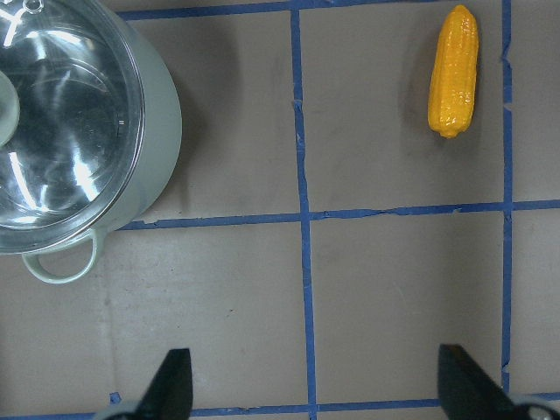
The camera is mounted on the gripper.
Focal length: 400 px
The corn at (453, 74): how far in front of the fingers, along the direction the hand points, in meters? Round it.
0.28 meters
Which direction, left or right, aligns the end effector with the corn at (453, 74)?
Right
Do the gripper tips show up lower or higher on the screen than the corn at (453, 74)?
Lower
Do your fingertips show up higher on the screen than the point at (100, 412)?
Yes
